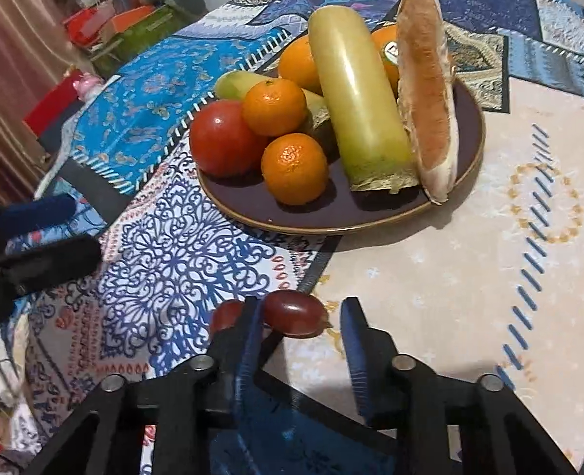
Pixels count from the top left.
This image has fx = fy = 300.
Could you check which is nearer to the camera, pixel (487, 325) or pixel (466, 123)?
pixel (487, 325)
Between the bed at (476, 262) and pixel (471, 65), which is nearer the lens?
the bed at (476, 262)
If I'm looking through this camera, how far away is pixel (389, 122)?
~0.125 metres
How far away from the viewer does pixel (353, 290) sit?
~0.130 metres
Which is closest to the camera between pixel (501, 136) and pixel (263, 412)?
pixel (263, 412)
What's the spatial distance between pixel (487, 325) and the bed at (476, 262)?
~0.031 metres
